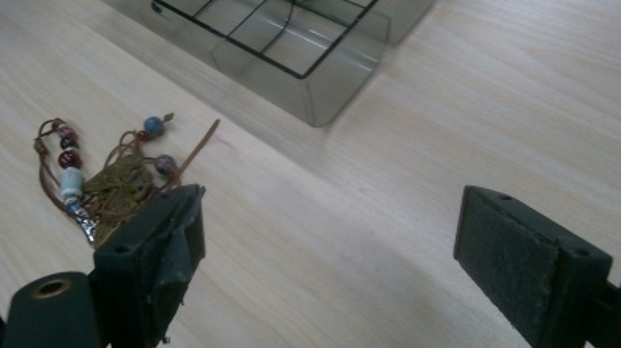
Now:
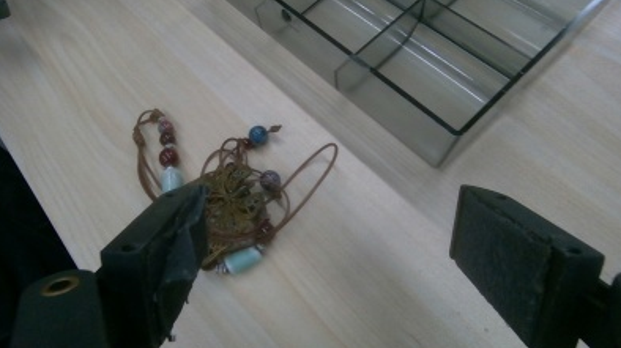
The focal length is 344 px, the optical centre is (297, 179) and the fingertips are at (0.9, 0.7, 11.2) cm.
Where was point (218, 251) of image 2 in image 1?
[110, 232]
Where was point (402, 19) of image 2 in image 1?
[271, 1]
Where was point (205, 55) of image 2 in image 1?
[107, 65]
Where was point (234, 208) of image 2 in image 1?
[125, 192]
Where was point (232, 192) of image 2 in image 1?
[125, 179]
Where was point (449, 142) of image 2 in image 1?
[304, 90]
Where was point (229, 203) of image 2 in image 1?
[122, 189]
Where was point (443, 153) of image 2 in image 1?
[308, 105]
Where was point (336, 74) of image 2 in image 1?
[212, 55]
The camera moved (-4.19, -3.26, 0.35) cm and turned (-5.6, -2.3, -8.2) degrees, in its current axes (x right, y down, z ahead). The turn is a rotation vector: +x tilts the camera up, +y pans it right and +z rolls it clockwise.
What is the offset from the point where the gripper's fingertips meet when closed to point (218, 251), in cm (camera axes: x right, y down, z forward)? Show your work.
In image 1: (110, 232)
Lens distortion: small
Corrected for the turn = (110, 232) rotated by (5.6, 2.3, 8.2) degrees = (126, 172)
Shift in x = 126 - 218 = -92 px
Pixels from centre = 126 - 297 = -171 px
Depth = (focal length * move right - pixels from centre * move ahead) / shift = (344 * (-4.19) - (-171) * 0.35) / (-92) = (-1441.36 - (-59.85)) / (-92) = -1381.51 / (-92) = 15.0 cm
Right of the camera = (x - centre x) * depth / focal length = (218 - 297) * 15.0 / 344 = -3.4 cm
Down from the camera = (y - centre y) * depth / focal length = (251 - 179) * 15.0 / 344 = 3.1 cm
From the fingertips = (right, down, depth) - fingertips = (-3.4, 3.1, 15.0) - (0.9, 0.7, 11.2) = (-4.3, 2.4, 3.8) cm
Between the fingers? no
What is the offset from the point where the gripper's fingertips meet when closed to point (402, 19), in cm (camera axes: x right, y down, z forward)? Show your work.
In image 1: (271, 1)
Lens distortion: small
Corrected for the turn = (271, 1) rotated by (5.6, 2.3, 8.2) degrees = (313, -45)
Shift in x = 313 - 402 = -89 px
Pixels from centre = 313 - 297 = 16 px
Depth = (focal length * move right - pixels from centre * move ahead) / shift = (344 * (-4.19) - 16 * 0.35) / (-89) = (-1441.36 - 5.6) / (-89) = -1446.96 / (-89) = 16.3 cm
Right of the camera = (x - centre x) * depth / focal length = (402 - 297) * 16.3 / 344 = 5.0 cm
Down from the camera = (y - centre y) * depth / focal length = (19 - 179) * 16.3 / 344 = -7.6 cm
From the fingertips = (right, down, depth) - fingertips = (5.0, -7.6, 16.3) - (0.9, 0.7, 11.2) = (4.1, -8.3, 5.1) cm
Between the fingers? no
